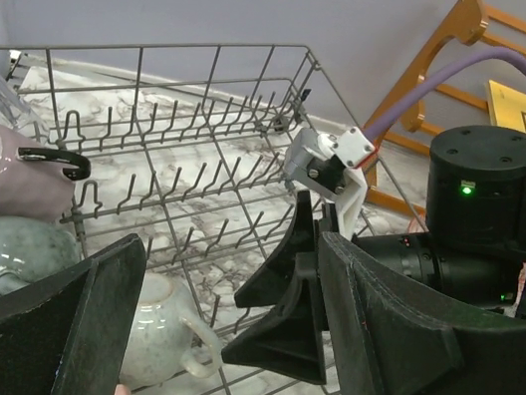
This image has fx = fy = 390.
1. If the image is turned a quarter turn counterclockwise, does the speckled grey mug seen at (8,252) end up higher or lower than the white mug seen at (167,319)?
[1] lower
[2] higher
1
2. Which has fewer pixel columns between it and the image's left edge: the speckled grey mug seen at (8,252) or the white mug seen at (167,319)?
[1] the white mug
[2] the speckled grey mug
2
3. Shifting the gripper to the camera's right: is that moving closer to the handle seen at (79,173)?
[1] yes
[2] no
2
4. If the image is read out row by row starting from the top, is the handle seen at (79,173) reached before the speckled grey mug seen at (8,252)?
[1] yes
[2] no
1
